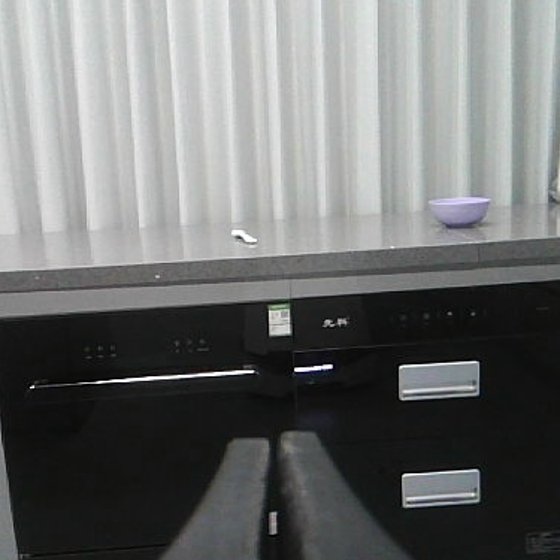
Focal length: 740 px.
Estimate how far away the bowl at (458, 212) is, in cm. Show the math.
Actual span ≈ 11.3 cm
Opposite edges: (432, 212), (486, 212)
Span in the image = 486 - 432 = 54 px
Distance from the camera = focal length × actual span / span in the image = 740 × 11.3 / 54 = 154.9 cm
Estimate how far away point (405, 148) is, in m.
2.026
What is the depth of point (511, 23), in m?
1.932
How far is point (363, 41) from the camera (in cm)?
193.1
